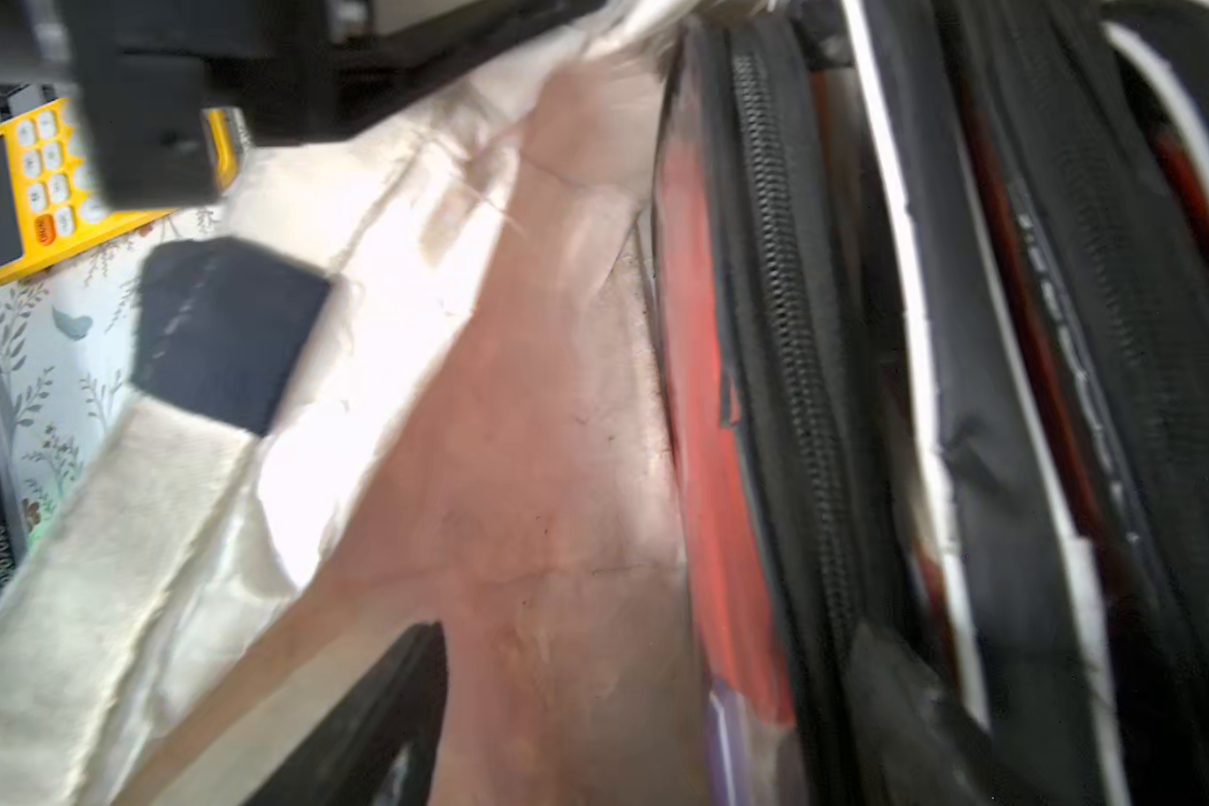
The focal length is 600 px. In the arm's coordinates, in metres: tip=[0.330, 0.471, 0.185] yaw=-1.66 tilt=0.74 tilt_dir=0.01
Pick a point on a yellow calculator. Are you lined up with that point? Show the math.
Yellow calculator: at (35, 208)
Going straight down, the gripper lands at: (661, 662)
Error right in the image: about -0.338 m
Error up in the image: about 0.156 m
Image right, in the arm's axes = (cos(yaw), sin(yaw)) = (cos(-1.66), sin(-1.66)) = (-0.089, -0.996)
Image up, in the arm's axes = (-sin(yaw), cos(yaw)) = (0.996, -0.089)
Move = error right * image right + error up * image up = -0.338 * (-0.089, -0.996) + 0.156 * (0.996, -0.089) = (0.185, 0.323) m
New position = tip + move = (0.330, 0.471) + (0.185, 0.323) = (0.515, 0.794) m
Length of the move = sqrt(0.185^2 + 0.323^2) = 0.372 m
Lined up (within 0.02 m)? 0.372 >= 0.02, so no
